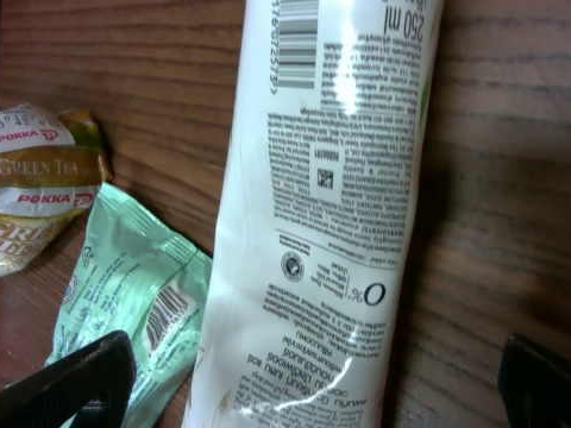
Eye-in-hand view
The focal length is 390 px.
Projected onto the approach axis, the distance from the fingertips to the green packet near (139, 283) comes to 5.6 centimeters.
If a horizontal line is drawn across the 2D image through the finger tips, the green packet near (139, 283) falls above it.
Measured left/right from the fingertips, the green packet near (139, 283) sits 7.0 centimeters to the left.
